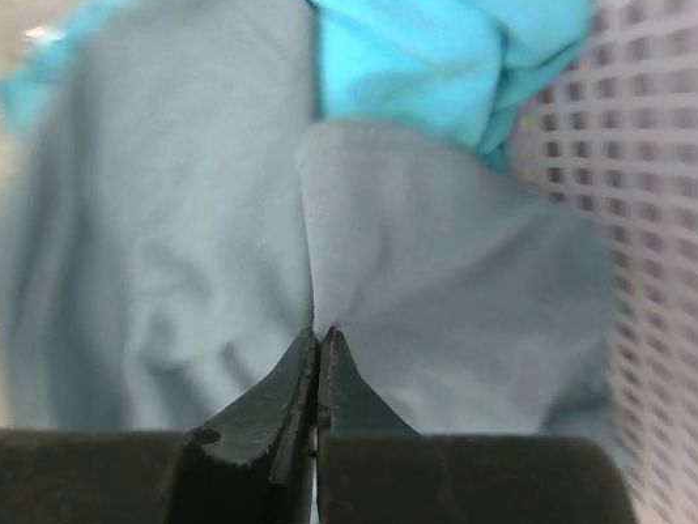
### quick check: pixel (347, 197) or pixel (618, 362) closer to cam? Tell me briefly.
Pixel (347, 197) is closer.

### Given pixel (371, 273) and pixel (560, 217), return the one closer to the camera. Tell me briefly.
Pretty sure it's pixel (371, 273).

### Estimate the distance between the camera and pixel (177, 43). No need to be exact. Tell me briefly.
Around 175 mm.

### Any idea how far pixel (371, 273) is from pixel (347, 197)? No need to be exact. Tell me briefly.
26 mm

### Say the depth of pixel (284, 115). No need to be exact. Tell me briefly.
176 mm from the camera.

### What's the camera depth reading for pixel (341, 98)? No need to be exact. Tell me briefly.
Looks like 175 mm.

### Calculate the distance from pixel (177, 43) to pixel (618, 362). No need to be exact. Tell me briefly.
It's about 211 mm.

